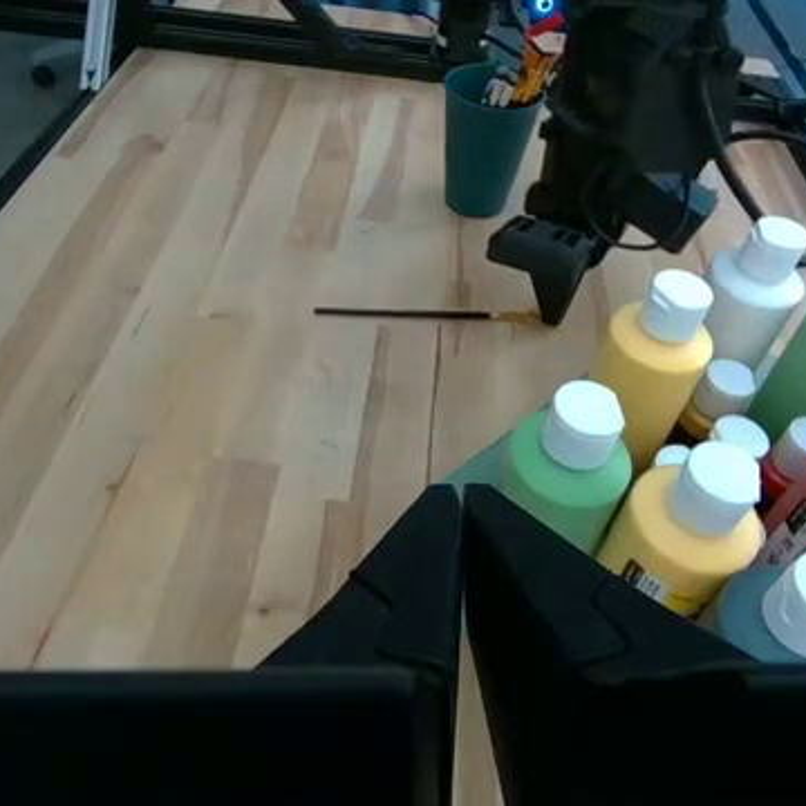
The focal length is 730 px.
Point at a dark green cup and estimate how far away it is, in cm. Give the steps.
Position in the image: (486, 130)
Opposite edges: (446, 139), (527, 139)
Apparent size = 527 - 446 = 81 px
True size ~ 6.4 cm
Distance from the camera = focal length * true size / apparent size = 730 * 6.4 / 81 = 57.7 cm
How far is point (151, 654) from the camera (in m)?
0.35
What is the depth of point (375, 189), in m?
0.65
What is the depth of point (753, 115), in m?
0.81
